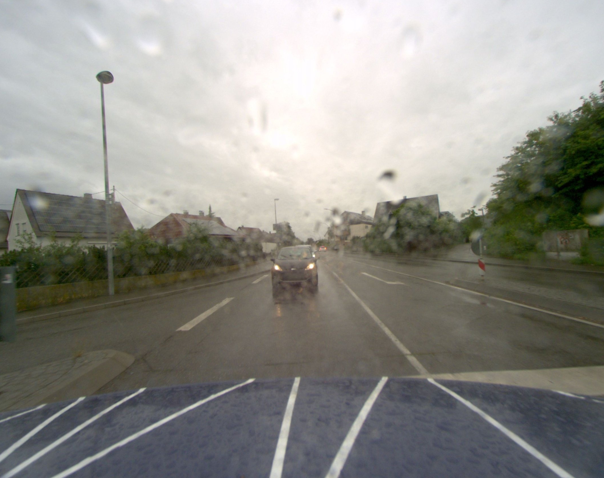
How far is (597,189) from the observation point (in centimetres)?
1432

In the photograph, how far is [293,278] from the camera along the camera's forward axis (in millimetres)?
8660

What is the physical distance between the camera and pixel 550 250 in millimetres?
14292

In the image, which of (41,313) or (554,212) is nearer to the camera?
(41,313)

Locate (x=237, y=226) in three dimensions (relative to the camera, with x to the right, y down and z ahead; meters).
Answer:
(-19.74, -3.79, 78.90)

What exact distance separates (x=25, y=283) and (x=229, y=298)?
21.6 ft

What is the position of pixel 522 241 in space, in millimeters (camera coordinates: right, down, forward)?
(13512, 189, 16008)

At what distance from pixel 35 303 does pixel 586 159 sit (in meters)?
24.9

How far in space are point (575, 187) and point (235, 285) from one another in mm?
18957

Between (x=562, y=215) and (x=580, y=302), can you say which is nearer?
(x=580, y=302)

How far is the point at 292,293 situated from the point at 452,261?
44.8 feet

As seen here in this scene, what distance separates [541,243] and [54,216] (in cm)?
4046

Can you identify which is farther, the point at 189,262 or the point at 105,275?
the point at 189,262

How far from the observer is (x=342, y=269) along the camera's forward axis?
1541 centimetres

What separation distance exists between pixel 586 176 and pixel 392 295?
14.9m

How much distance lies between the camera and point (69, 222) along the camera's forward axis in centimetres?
2649

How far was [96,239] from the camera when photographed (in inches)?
1097

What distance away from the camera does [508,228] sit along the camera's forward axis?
63.0 feet

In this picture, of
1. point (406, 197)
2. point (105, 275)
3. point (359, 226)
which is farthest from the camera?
point (359, 226)

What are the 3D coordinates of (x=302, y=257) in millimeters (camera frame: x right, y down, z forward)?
(26, 794, 11087)

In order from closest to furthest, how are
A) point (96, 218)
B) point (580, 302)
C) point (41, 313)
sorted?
point (580, 302), point (41, 313), point (96, 218)

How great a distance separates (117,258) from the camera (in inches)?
395

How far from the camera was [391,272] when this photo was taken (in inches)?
526
